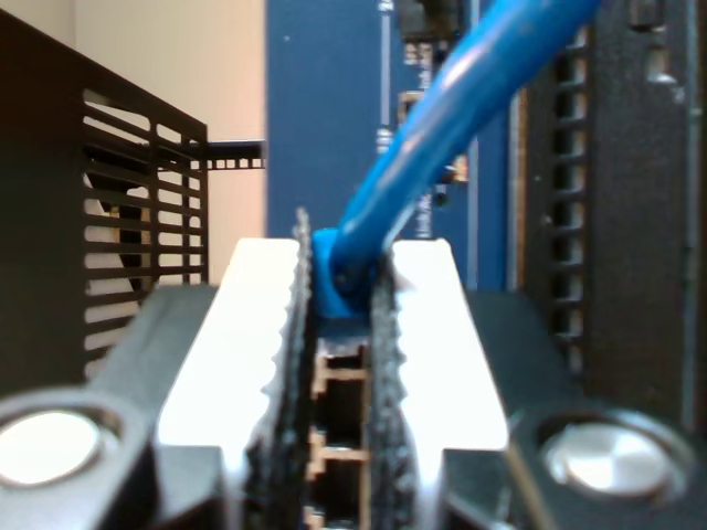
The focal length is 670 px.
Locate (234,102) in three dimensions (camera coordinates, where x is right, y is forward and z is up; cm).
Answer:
(-41.8, 222.3, 52.9)

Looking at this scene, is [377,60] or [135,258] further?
[135,258]

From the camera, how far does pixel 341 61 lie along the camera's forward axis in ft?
0.404

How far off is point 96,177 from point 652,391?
35.7 cm

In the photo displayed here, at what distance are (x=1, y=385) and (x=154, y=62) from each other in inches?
84.33

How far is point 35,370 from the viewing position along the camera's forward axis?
327mm

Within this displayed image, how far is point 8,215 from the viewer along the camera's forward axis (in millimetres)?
305

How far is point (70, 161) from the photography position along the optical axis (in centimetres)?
35.6

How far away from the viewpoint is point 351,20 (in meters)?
0.123

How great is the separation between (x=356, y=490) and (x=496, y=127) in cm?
7.0

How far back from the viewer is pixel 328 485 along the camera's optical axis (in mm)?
123

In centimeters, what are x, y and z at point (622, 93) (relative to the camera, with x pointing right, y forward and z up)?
(4.1, 10.7, 2.7)

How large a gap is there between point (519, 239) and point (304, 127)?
1.73 inches

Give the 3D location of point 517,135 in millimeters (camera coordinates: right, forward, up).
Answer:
(26, 113, 21)

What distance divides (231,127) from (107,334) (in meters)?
1.921

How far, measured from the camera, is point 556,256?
10.9 centimetres

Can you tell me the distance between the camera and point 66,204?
0.354 metres

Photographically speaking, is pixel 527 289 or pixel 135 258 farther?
pixel 135 258

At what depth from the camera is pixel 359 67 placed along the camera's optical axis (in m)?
0.123

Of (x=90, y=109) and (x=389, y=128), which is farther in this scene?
(x=90, y=109)

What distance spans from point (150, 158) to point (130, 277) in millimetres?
92
